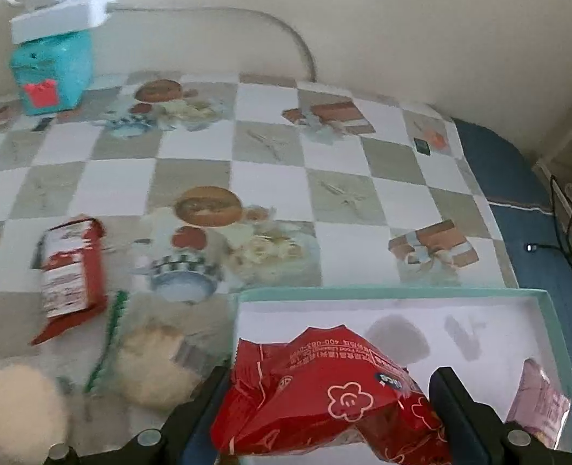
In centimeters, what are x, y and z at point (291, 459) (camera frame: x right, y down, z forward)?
(0.0, 13.1, 16.1)

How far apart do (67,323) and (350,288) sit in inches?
7.03

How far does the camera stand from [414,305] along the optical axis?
9.07 inches

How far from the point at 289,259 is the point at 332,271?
0.033 m

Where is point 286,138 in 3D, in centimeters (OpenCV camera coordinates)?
(-0.1, -9.3, 31.8)

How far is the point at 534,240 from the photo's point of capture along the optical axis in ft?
1.103

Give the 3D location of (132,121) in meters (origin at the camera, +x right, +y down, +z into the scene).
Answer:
(-0.153, -0.114, 0.293)

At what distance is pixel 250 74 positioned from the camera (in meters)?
0.367

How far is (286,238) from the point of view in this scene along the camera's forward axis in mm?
252

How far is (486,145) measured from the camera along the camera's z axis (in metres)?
0.430

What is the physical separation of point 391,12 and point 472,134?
0.228 metres

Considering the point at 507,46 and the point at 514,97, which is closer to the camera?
the point at 507,46

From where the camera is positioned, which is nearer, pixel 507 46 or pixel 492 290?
pixel 492 290

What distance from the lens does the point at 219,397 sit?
0.286ft

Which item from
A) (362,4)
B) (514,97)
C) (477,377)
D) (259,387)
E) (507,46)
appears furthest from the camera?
(514,97)

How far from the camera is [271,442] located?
0.242 feet

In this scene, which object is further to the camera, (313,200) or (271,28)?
(271,28)

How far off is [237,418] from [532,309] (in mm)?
313

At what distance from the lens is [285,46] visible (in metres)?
0.352

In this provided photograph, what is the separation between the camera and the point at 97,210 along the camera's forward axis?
0.760 ft

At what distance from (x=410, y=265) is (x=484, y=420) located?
0.206 m

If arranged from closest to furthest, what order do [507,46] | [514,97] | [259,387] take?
[259,387]
[507,46]
[514,97]

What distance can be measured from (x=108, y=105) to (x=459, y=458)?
393 millimetres
